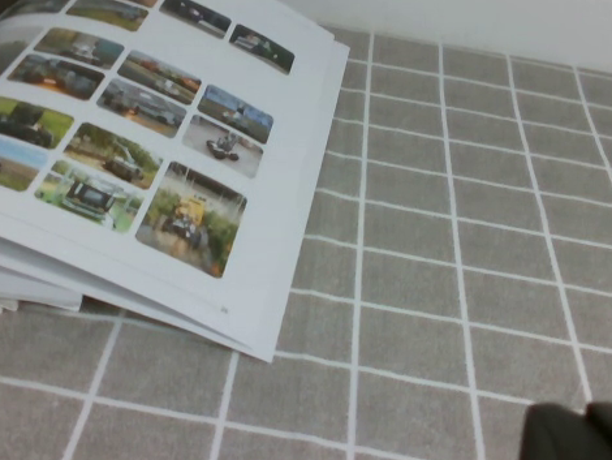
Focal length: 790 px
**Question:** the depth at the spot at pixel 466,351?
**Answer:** 13.3 in

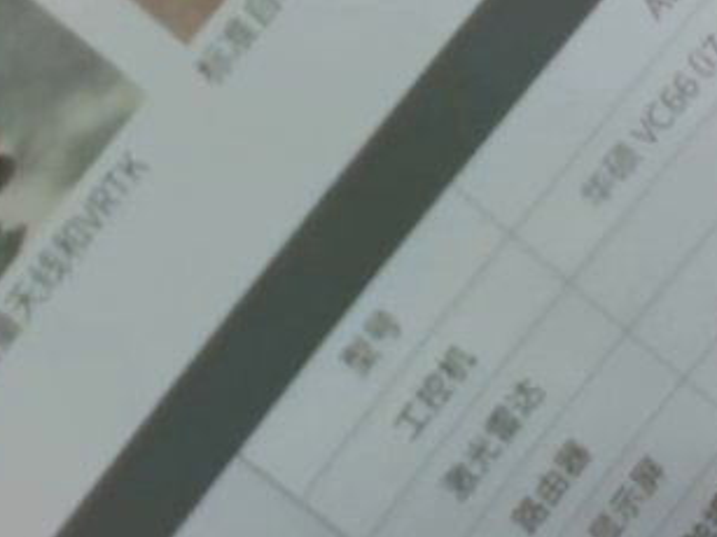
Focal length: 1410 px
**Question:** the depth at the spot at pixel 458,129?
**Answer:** 4.3 in

